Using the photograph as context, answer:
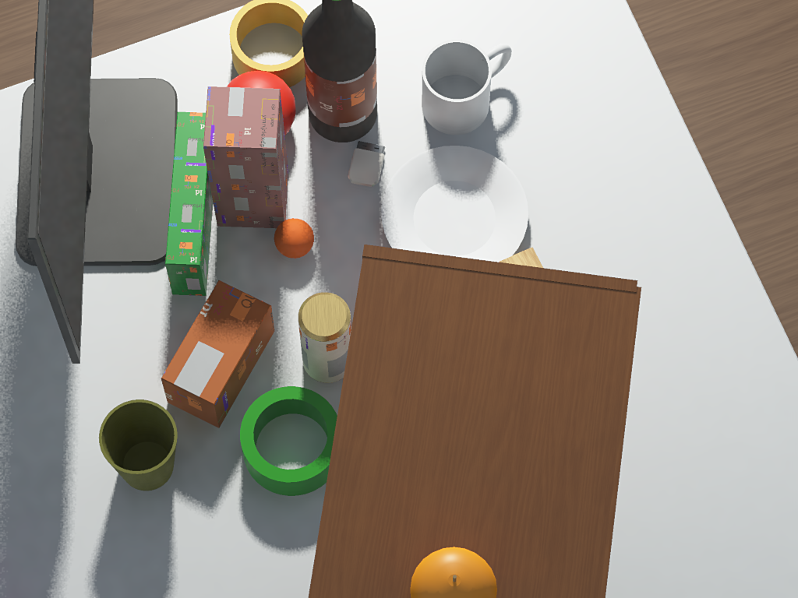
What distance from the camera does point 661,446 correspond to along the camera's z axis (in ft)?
8.57

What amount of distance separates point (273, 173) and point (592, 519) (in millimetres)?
853

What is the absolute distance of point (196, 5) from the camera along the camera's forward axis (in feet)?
12.20

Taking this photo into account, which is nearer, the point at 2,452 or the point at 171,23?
the point at 2,452

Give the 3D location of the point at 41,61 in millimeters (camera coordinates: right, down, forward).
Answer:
(-325, -216, 2283)

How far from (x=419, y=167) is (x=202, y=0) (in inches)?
43.23

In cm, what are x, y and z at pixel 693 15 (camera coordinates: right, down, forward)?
(43.6, -42.0, 371.1)

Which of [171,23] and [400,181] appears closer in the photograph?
[400,181]

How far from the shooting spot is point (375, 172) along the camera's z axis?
2717 millimetres

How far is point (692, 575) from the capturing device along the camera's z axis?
100.94 inches

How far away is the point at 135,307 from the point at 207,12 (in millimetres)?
1129

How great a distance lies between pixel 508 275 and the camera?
1879mm

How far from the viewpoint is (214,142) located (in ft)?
8.25

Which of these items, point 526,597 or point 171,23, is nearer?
point 526,597

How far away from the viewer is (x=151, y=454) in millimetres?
2607

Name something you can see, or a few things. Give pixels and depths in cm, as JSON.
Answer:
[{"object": "monitor", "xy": [91, 163], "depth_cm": 271.5}]

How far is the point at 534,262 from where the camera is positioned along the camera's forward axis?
8.616 ft

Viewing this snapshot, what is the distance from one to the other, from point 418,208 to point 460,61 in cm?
16.9
